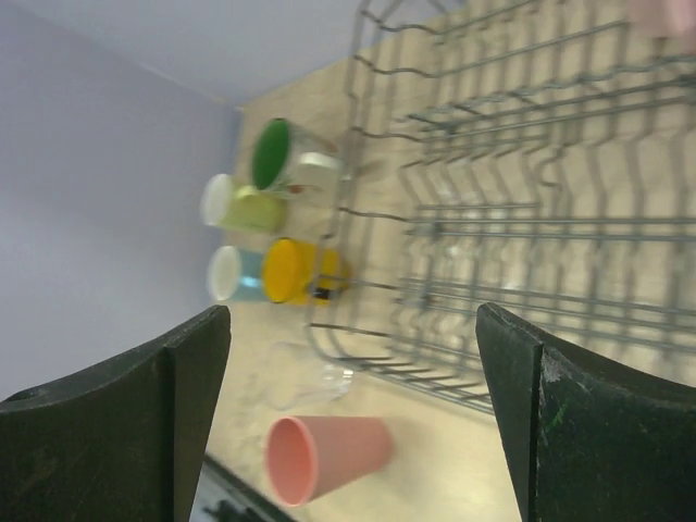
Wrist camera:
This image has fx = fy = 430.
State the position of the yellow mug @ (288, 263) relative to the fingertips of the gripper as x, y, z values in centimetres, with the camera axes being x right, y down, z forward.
(-8.5, -2.0, 40.6)
